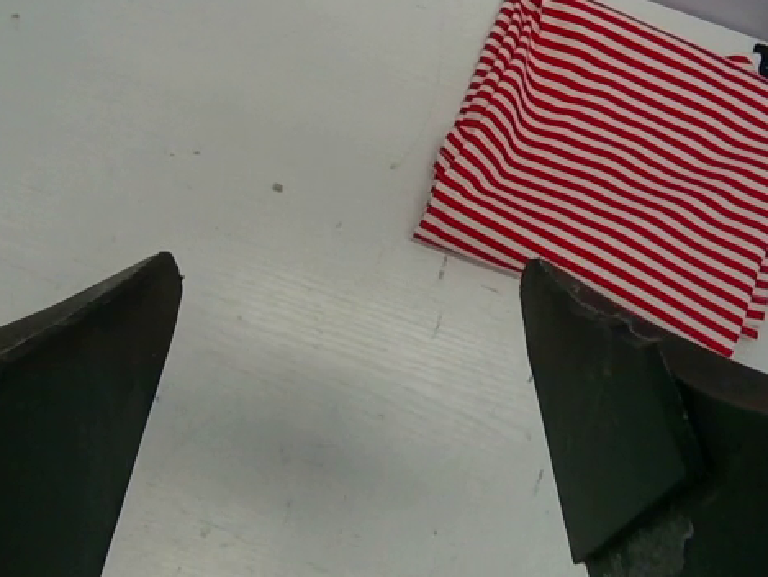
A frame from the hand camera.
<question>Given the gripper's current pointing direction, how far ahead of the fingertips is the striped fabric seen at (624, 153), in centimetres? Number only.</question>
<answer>19.7</answer>
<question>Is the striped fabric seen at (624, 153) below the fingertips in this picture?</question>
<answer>no</answer>
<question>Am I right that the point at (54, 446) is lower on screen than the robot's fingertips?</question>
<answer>yes</answer>
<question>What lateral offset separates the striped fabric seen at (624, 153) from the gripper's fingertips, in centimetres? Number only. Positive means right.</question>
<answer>16.1</answer>
